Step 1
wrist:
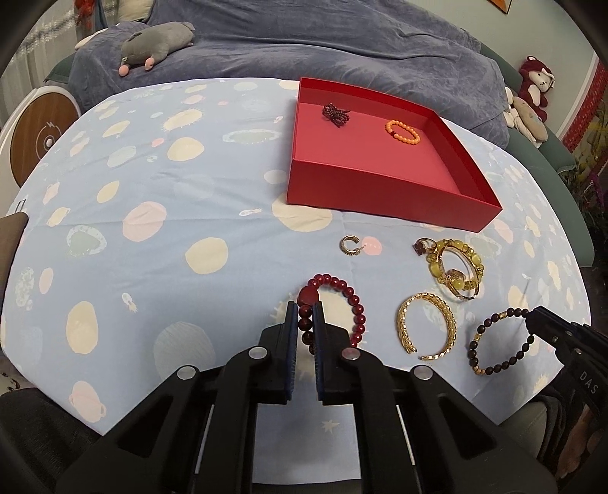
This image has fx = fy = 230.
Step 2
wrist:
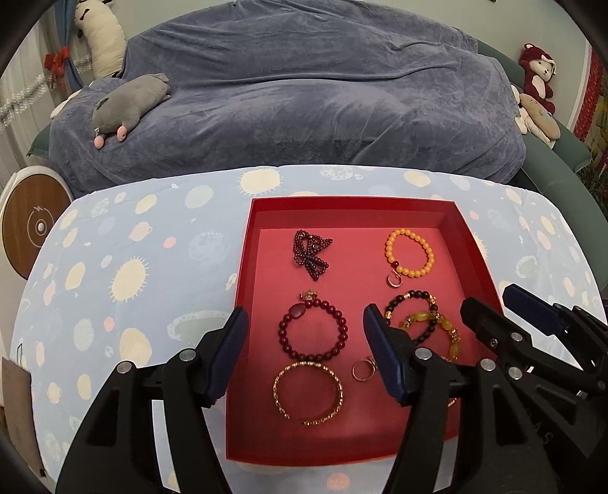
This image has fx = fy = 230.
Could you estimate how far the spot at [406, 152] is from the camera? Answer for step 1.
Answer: 30.0 centimetres.
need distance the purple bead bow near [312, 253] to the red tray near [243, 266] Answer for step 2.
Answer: 8.0 centimetres.
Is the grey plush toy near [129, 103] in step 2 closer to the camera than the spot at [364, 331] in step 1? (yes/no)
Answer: No.
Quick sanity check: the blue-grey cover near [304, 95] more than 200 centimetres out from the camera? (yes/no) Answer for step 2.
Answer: No.
